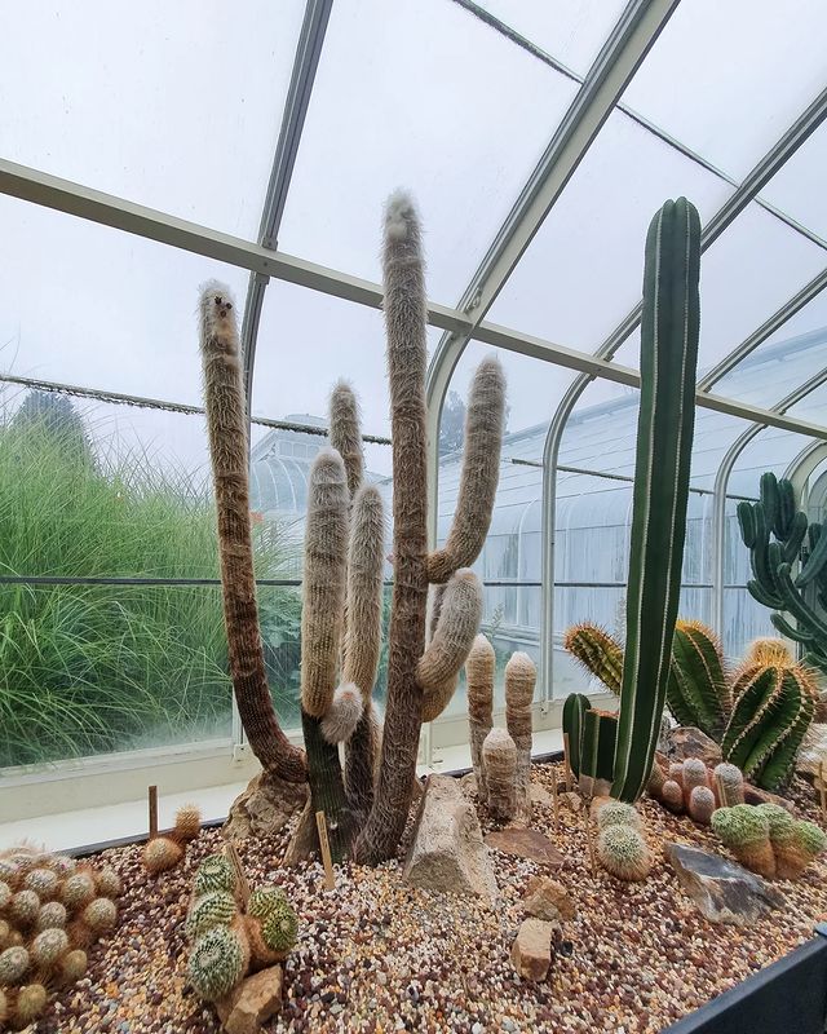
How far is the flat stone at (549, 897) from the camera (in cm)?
105.3
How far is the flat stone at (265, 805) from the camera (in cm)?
137.5
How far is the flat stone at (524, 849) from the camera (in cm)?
131.6
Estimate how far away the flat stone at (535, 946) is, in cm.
91.7
